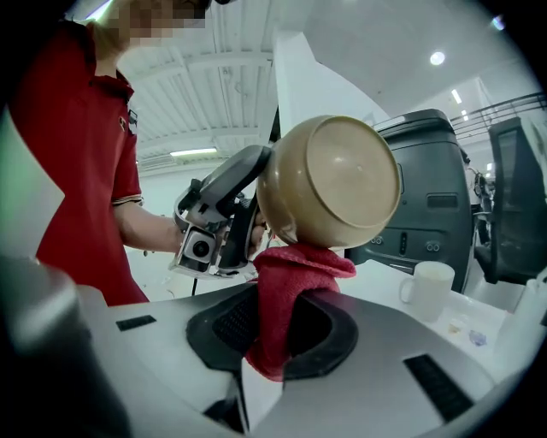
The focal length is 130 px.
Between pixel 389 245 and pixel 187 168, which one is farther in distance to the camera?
pixel 187 168

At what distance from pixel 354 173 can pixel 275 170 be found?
0.048 m

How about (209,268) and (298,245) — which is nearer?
(298,245)

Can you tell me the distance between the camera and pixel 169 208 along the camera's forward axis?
3.002m

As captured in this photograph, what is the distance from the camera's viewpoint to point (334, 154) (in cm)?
6.7

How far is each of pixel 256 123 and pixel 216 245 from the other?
272.5 centimetres

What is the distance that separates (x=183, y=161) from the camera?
2.949m

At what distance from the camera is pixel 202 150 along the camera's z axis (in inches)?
99.18

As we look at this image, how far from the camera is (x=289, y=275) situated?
2.64 inches

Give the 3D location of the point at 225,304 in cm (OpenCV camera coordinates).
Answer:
(-2.4, 4.1, 5.2)

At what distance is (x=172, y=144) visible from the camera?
6.975 feet

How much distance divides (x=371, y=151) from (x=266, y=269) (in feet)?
0.324

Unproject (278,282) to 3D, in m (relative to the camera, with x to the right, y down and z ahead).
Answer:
(0.002, 0.036, 0.067)

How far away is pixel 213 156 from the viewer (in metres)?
3.096

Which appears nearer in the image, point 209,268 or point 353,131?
point 353,131

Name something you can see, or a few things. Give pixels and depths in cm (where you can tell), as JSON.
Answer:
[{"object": "red cloth", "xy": [286, 281], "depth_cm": 6.6}, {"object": "white mug", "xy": [431, 289]}, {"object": "dark machine", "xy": [432, 192]}]

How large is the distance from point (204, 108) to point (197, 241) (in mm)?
2440

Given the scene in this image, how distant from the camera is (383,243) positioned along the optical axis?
0.684m
